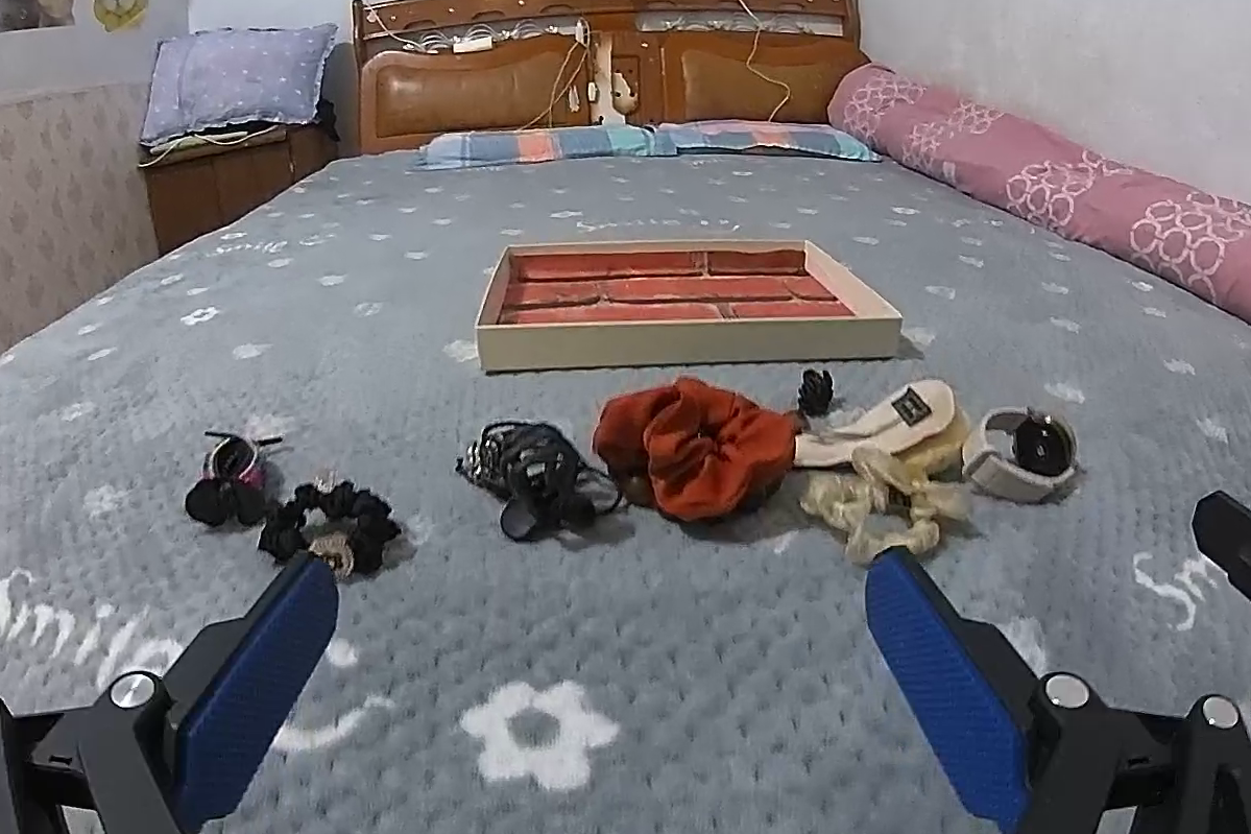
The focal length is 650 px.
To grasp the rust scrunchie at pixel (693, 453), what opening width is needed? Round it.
About 9 cm across.
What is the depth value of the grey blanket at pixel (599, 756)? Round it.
19 cm or so.
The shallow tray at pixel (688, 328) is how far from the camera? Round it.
Maybe 46 cm.
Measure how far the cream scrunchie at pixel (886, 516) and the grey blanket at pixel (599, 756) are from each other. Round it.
Best guess: 18 cm.
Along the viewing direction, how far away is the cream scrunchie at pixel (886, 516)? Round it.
29 cm.
